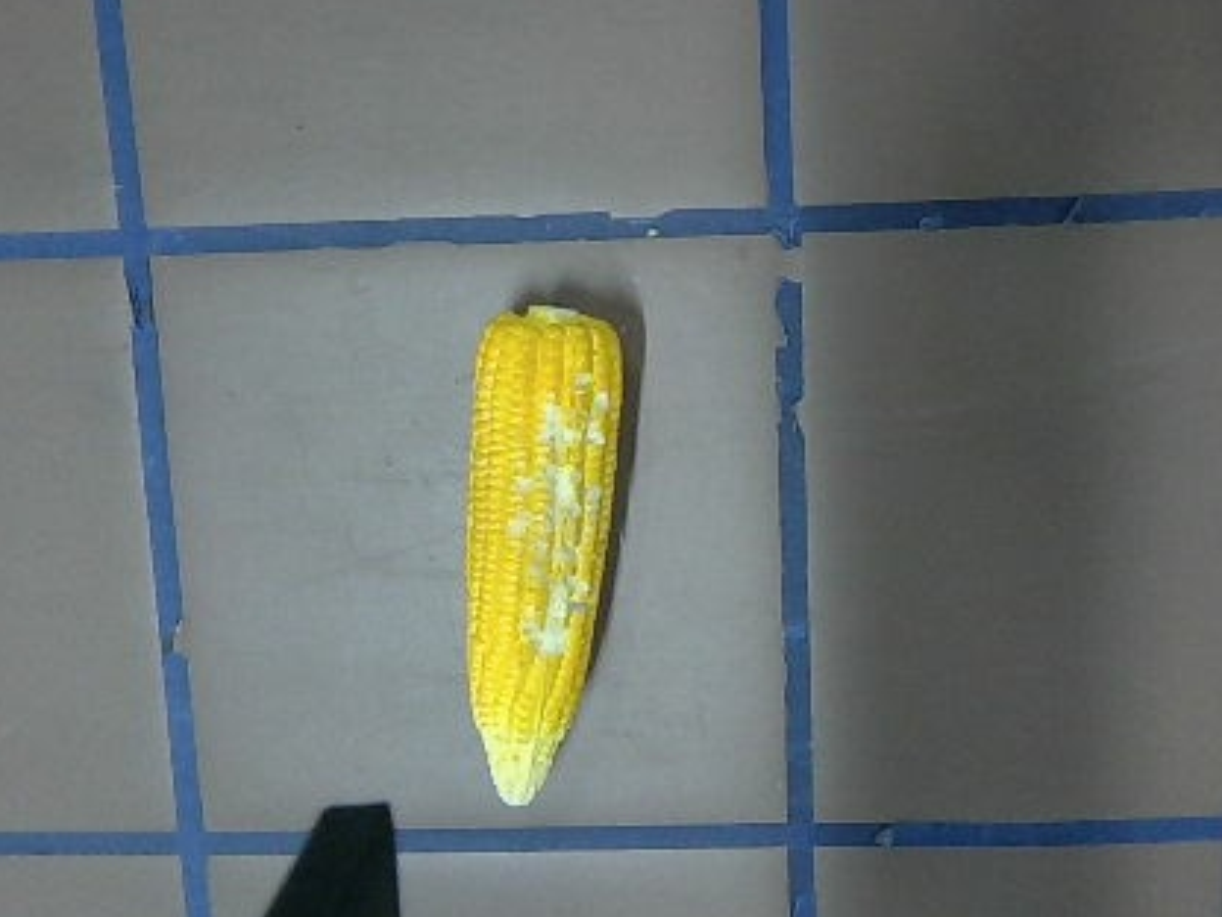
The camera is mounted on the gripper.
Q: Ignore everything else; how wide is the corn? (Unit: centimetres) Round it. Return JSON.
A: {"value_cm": 5}
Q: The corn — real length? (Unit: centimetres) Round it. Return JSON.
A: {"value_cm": 18}
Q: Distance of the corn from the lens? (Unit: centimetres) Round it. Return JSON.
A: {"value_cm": 45}
